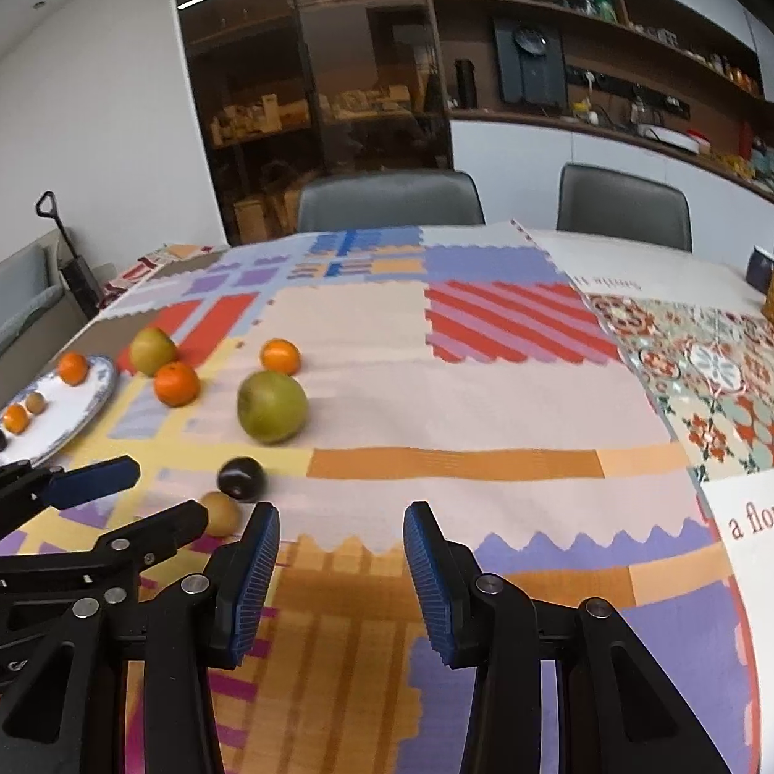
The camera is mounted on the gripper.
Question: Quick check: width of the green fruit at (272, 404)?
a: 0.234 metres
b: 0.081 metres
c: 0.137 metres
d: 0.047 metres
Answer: d

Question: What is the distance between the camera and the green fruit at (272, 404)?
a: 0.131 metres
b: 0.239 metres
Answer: b

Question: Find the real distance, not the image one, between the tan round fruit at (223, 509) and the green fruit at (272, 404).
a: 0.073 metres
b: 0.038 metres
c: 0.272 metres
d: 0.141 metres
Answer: a

